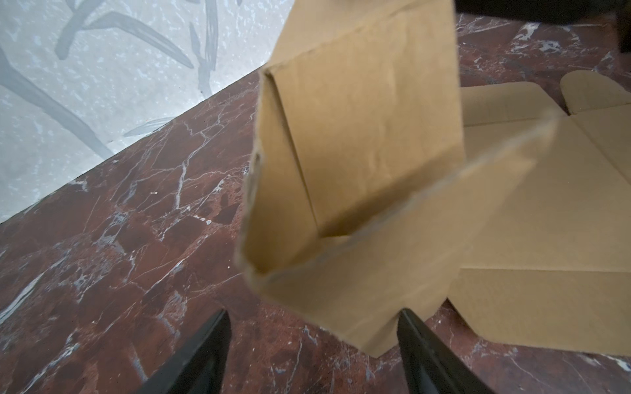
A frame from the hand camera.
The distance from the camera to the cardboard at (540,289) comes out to 0.144 metres.
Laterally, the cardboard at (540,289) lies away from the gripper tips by 0.148 metres to the right.
